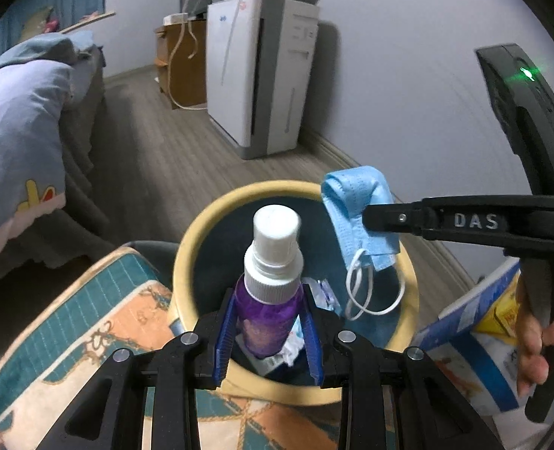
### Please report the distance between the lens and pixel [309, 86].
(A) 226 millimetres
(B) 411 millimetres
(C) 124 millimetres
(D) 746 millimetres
D

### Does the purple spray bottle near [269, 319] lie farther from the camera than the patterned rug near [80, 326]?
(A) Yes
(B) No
B

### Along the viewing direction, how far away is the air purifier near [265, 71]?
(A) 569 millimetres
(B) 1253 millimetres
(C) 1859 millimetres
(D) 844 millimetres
A

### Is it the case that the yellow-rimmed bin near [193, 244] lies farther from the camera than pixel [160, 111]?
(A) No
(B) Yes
A

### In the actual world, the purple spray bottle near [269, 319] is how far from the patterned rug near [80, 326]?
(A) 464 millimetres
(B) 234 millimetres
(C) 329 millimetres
B

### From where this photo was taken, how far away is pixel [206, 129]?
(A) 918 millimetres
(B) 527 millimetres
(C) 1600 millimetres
A

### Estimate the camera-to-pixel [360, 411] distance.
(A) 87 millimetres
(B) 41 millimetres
B

